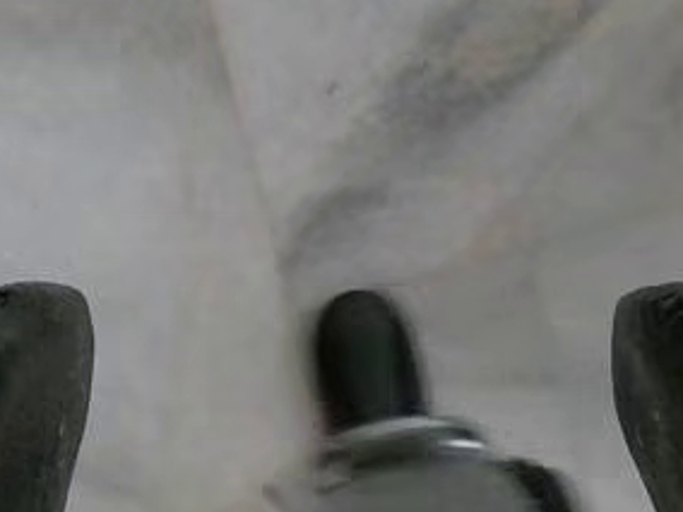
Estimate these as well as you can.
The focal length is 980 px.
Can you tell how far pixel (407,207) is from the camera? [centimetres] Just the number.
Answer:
67.6
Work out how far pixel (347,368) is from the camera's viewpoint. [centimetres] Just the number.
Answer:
63.9
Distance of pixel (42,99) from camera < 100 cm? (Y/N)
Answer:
Y.
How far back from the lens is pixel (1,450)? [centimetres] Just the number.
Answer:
6.8
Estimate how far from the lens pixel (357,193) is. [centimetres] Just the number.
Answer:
67.6
